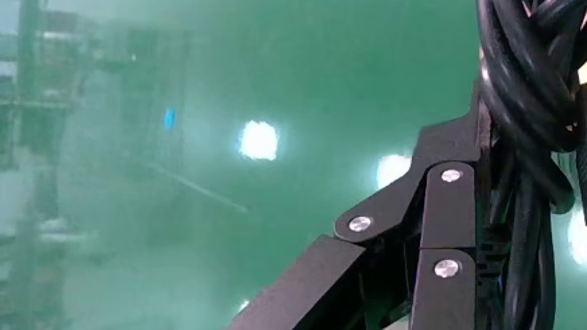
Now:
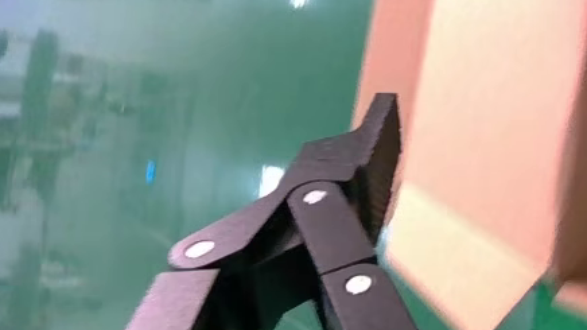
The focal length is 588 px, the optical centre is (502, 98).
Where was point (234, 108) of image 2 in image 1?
[355, 11]
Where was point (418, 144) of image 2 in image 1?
hidden
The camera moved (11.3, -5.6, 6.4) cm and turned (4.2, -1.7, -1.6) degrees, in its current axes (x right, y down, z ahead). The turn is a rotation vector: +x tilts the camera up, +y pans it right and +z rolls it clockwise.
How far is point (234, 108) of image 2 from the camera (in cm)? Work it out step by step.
Same point in image 1: (355, 11)
Lens distortion: small
With the camera's turn undone = (355, 11) rotated by (-4.2, 1.7, 1.6) degrees = (376, 51)
Parallax in x = 376 - 234 = 142 px
Pixels from centre = 376 - 502 = -126 px
Depth = (focal length × move right - pixels from centre × move ahead) / parallax = (588 × 11.3 - (-126) × 6.4) / 142 = (6644.4 - (-806.4)) / 142 = 7450.8 / 142 = 52.5 cm
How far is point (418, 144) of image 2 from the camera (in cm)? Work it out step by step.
Same point in image 1: hidden, so can't triangulate
Estimated depth ≈ 36.6 cm
